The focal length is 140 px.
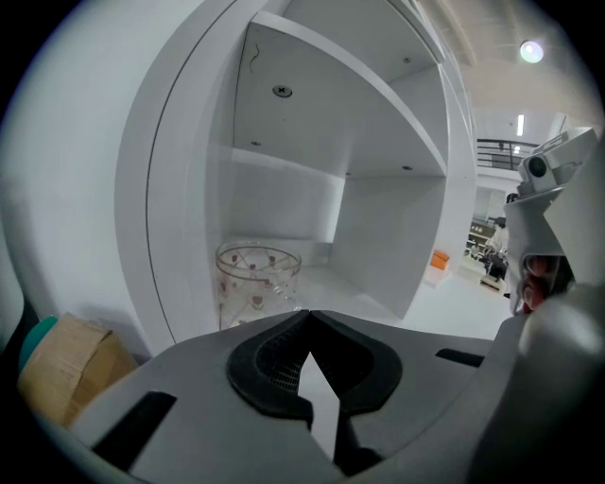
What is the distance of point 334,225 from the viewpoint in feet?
1.265

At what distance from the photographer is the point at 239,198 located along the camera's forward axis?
10.40 inches

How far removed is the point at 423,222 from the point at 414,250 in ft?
0.144

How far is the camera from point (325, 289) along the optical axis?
0.867 ft

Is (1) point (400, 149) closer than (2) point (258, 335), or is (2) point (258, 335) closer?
(2) point (258, 335)

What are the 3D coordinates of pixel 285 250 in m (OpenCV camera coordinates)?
(-0.047, 0.018, 0.316)

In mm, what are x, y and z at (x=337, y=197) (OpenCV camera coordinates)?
(85, -120, 367)

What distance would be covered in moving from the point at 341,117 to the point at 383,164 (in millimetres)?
118

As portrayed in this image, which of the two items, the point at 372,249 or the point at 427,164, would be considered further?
the point at 372,249

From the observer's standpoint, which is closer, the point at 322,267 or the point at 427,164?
the point at 427,164

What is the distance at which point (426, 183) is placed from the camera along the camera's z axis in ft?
0.553

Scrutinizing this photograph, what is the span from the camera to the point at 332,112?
3.78 inches

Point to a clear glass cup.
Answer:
(257,284)

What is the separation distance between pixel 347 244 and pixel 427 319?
23.9cm

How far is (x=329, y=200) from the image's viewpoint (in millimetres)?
359

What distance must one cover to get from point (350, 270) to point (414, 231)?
0.161 m

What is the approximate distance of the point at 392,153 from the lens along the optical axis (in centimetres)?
14.3

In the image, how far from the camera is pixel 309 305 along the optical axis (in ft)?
0.695
